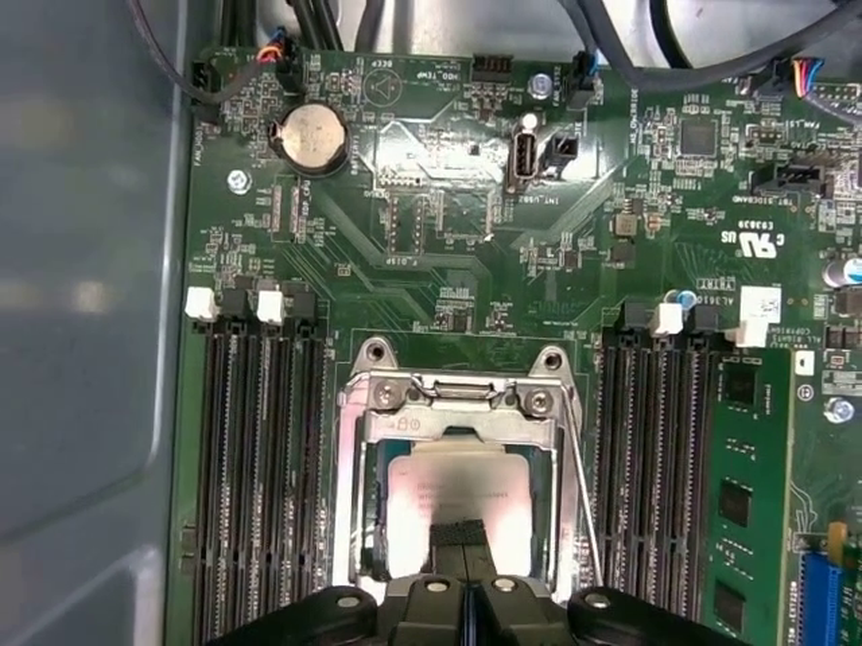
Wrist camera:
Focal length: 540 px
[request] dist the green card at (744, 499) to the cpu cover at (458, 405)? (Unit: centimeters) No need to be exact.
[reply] around 8 centimeters
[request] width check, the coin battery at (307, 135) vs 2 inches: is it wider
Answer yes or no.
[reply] no
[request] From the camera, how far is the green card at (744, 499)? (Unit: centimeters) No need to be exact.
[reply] around 15 centimeters
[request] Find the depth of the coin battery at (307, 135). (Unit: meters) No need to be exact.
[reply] around 0.16 meters
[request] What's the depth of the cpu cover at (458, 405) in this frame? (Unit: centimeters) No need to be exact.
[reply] around 16 centimeters
